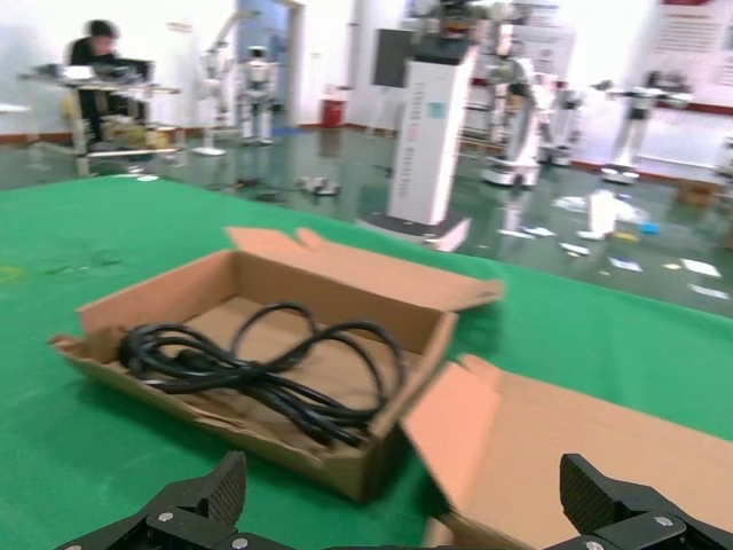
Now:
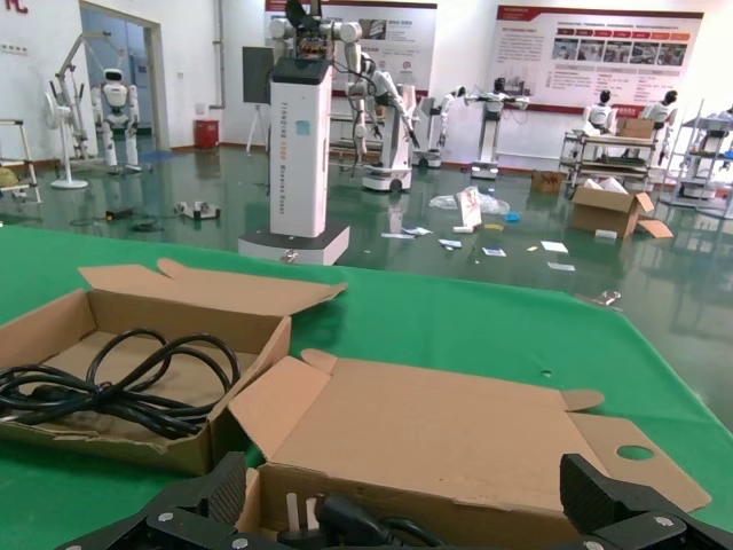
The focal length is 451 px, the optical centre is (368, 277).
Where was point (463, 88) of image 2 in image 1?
[609, 81]
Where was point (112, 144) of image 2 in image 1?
[248, 118]
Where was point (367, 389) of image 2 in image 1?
[550, 421]
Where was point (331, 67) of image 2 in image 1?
[473, 47]
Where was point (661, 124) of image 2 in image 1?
out of view
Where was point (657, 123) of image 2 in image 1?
out of view
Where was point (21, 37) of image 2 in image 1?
[185, 15]
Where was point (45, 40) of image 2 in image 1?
[204, 18]
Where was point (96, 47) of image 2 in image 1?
[247, 25]
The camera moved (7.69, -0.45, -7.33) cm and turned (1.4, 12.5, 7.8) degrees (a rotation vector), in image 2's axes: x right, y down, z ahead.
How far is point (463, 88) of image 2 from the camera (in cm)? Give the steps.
Match in image 1: (609, 81)
Lens distortion: small
Without the rotation = (609, 81) rotated by (-1.4, -12.5, -7.8) degrees = (468, 87)
Parallax in x = 468 - 463 = 5 px, too small to triangulate
Depth ~ 667.3 cm
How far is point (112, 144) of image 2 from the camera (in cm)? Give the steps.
Match in image 1: (248, 118)
Lens distortion: small
Without the rotation = (248, 118) rotated by (-1.4, -12.5, -7.8) degrees = (114, 142)
Parallax in x = 114 - 112 = 2 px, too small to triangulate
Depth ~ 532.8 cm
